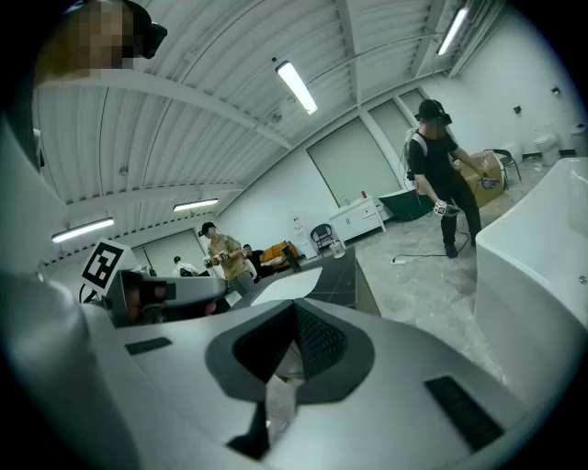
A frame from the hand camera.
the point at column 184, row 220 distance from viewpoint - 397.8 cm
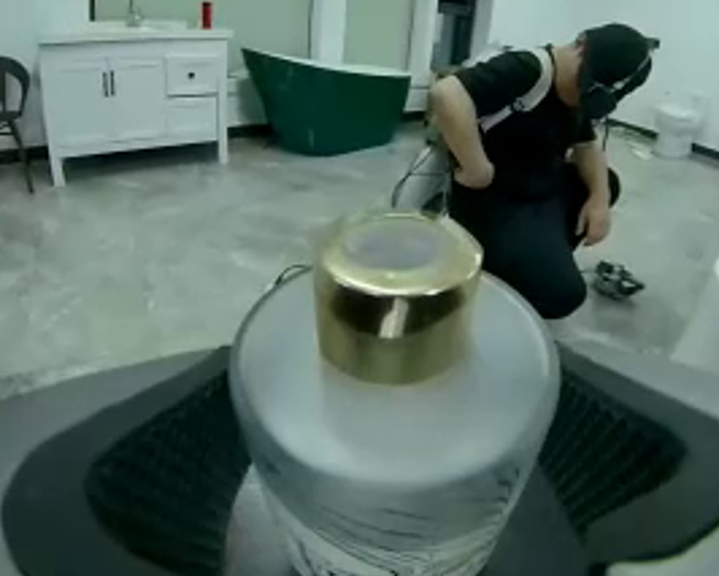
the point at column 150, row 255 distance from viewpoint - 155.5 cm
